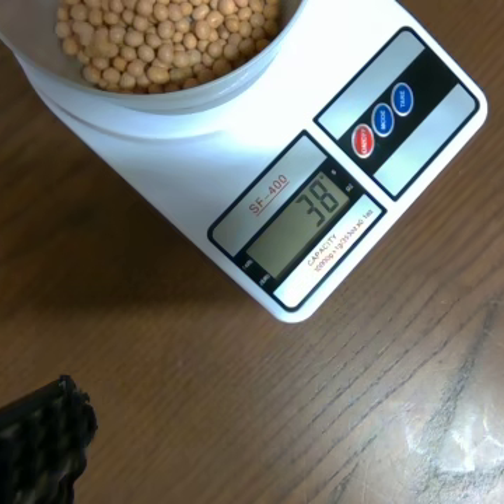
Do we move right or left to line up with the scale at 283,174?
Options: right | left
left
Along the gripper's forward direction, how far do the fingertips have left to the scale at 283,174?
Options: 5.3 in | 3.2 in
5.3 in
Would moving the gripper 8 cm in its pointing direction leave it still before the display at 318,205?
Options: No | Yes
Yes
